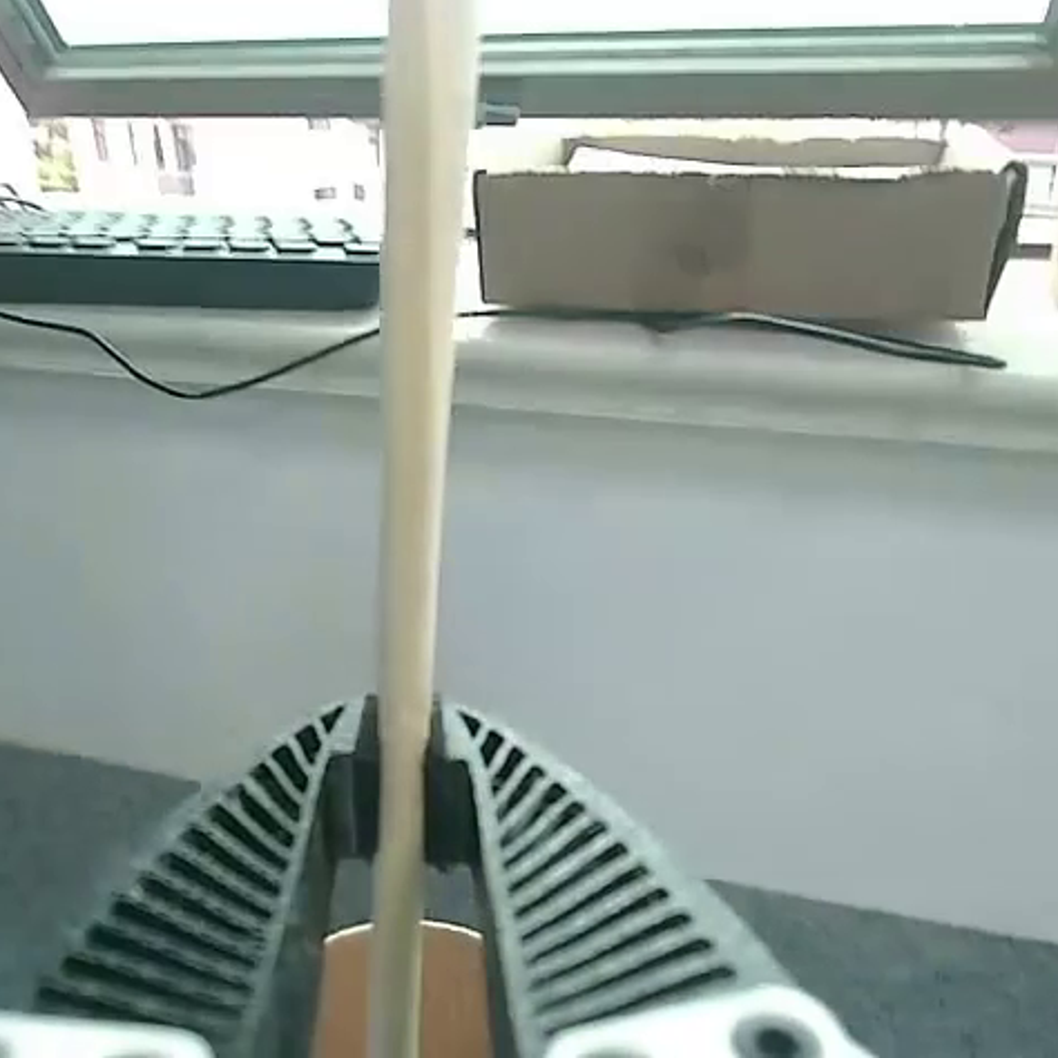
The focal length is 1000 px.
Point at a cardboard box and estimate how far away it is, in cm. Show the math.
Location: (742, 222)
Opposite edges: (478, 223), (1016, 223)
Size in the image = 1016 - 478 = 538 px
Physical size: about 17.9 cm
Depth = focal length * physical size / size in the image = 1000 * 17.9 / 538 = 33.3 cm
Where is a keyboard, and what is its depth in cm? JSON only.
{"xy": [52, 231], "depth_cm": 44.9}
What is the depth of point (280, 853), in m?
0.098
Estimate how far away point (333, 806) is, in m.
0.113
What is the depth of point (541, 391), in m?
0.384
